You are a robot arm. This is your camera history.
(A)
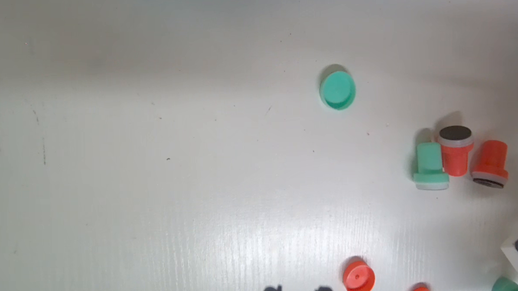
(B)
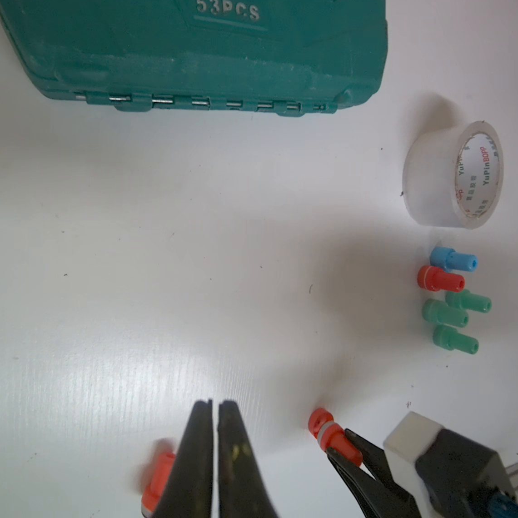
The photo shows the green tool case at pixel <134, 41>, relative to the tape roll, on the left.
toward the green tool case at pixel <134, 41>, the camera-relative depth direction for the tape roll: closer
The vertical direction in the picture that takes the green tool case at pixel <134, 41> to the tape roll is down.
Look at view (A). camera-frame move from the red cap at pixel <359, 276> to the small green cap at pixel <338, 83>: 2.1 centimeters to the left, 14.7 centimeters up and 2.8 centimeters back
